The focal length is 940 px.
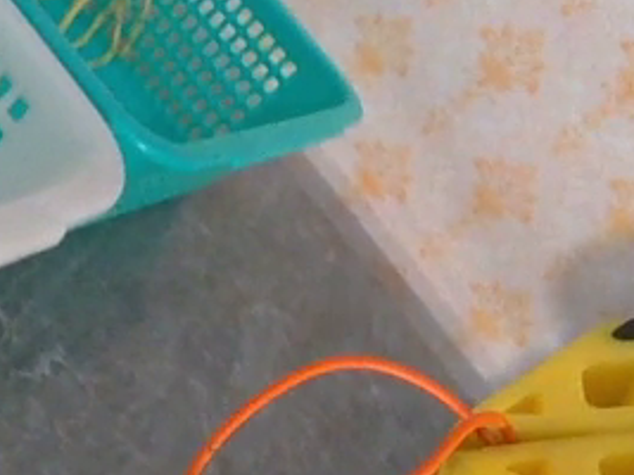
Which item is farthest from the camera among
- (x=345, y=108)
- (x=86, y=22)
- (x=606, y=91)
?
(x=606, y=91)

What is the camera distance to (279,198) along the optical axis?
670 millimetres

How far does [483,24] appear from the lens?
0.717m

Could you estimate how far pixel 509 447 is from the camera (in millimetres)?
150

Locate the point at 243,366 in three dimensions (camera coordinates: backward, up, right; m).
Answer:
(-0.498, -0.069, -0.040)

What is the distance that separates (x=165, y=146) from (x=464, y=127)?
16.37 inches

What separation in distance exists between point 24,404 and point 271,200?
1.057 feet

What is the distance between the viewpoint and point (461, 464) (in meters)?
0.149

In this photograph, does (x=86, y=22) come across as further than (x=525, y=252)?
No

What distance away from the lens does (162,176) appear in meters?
0.393

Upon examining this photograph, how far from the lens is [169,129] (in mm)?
587

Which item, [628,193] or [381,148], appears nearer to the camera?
[628,193]

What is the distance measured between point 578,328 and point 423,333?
4.57 inches

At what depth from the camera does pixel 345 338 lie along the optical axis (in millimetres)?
605

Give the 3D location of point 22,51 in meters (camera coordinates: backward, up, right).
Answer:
(-0.323, 0.066, -0.103)

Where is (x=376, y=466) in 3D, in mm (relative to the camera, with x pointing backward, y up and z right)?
(-534, -131, 33)

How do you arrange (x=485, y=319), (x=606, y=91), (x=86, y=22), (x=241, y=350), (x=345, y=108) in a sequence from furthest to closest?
(x=485, y=319) → (x=606, y=91) → (x=86, y=22) → (x=345, y=108) → (x=241, y=350)

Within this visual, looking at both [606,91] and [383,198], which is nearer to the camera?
[606,91]

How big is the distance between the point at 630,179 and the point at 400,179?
0.163 meters

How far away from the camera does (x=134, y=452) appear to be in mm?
392

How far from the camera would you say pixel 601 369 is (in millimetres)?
163

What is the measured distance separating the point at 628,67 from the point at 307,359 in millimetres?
313

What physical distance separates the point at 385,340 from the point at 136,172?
328 mm
